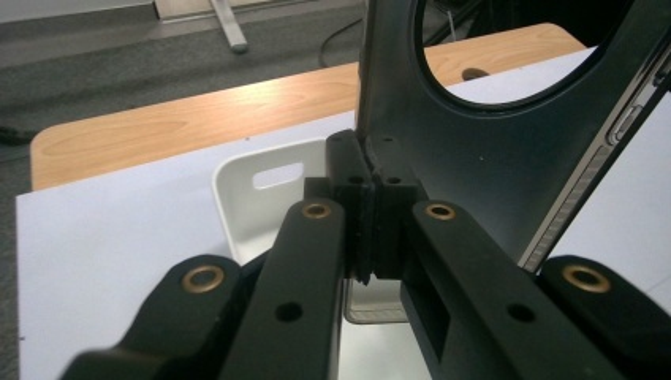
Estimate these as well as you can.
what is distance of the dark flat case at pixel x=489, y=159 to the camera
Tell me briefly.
Depth: 0.139 meters.
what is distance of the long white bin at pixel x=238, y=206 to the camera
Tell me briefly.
Depth: 0.265 meters.
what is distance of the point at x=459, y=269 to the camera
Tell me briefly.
Depth: 0.061 meters.
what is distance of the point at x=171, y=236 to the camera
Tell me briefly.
Depth: 0.291 meters.
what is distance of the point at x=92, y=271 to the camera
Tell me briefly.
Depth: 0.267 meters.
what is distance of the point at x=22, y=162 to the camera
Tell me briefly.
Depth: 1.033 meters.
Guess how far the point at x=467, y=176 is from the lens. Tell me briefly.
It's 0.146 meters away.
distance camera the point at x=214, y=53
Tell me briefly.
Somewhere near 1.354 meters.
